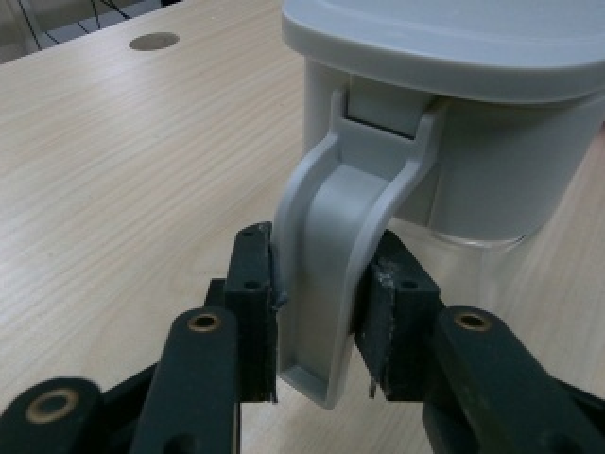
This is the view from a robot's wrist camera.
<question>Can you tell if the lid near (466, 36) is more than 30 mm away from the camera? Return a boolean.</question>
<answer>True</answer>
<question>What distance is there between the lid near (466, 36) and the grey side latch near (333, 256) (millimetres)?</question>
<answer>Looks like 42 mm.</answer>
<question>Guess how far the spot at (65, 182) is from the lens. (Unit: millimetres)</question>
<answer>Maybe 232 mm.</answer>
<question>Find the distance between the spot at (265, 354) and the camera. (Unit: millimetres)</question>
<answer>That's 79 mm.</answer>
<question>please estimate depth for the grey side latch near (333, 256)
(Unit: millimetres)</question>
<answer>About 77 mm.</answer>
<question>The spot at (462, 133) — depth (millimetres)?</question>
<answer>Depth: 71 mm.</answer>
